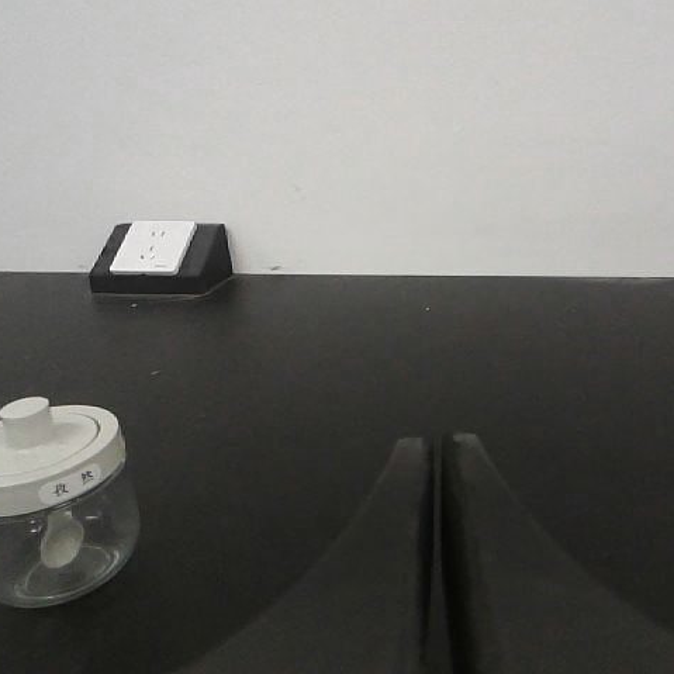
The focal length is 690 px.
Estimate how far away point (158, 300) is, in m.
0.82
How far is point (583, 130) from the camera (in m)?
0.80
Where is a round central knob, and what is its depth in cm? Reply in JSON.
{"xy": [28, 427], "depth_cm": 34.7}
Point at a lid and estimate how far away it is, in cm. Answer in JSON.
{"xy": [47, 455], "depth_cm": 34.5}
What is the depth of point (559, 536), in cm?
40.1
